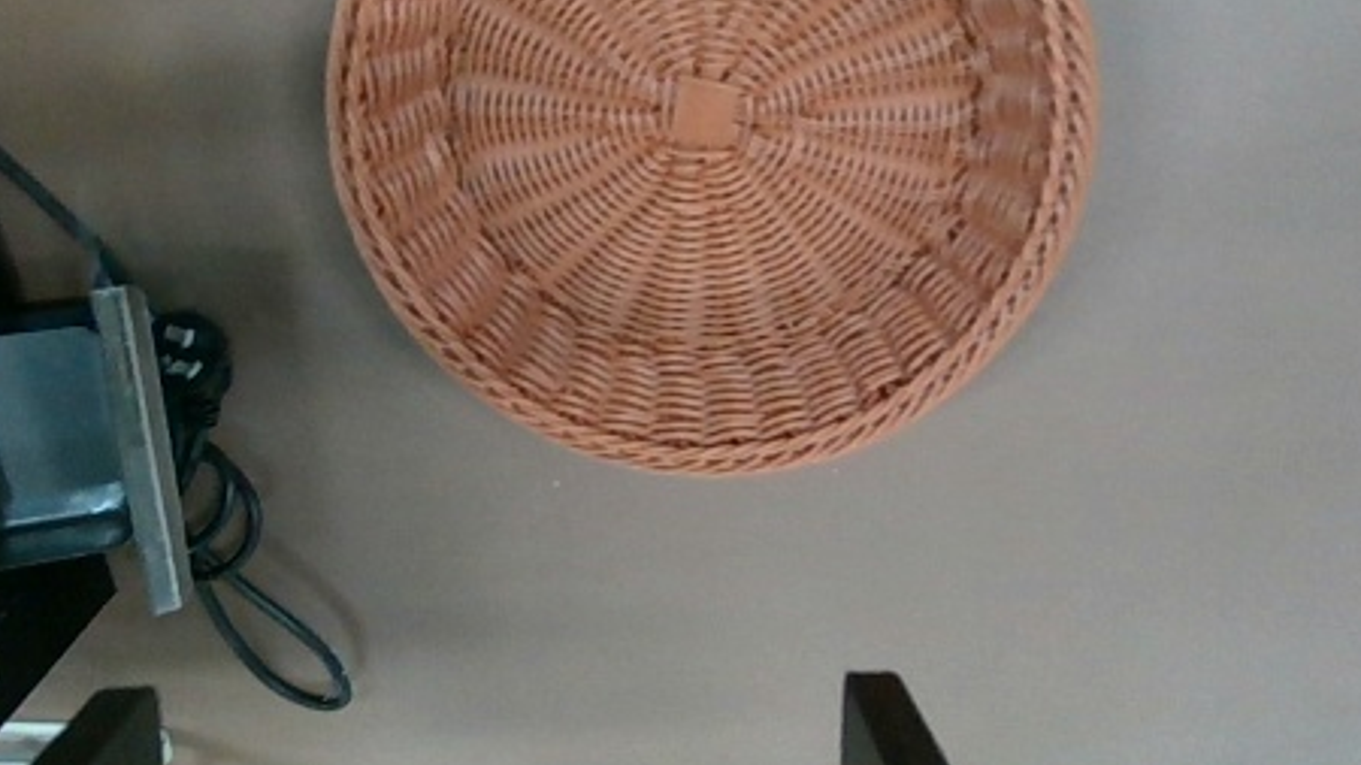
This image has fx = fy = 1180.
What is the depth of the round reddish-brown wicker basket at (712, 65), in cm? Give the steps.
Actual size ≈ 28.7 cm
Edges: (328, 93), (1093, 93)
Size in pixels = 1093 − 328 = 765 px
Distance from the camera = focal length × actual size / size in pixels = 1180 × 28.7 / 765 = 44.3 cm
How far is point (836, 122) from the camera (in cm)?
48.3
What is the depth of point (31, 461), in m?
0.506
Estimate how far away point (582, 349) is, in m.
0.518
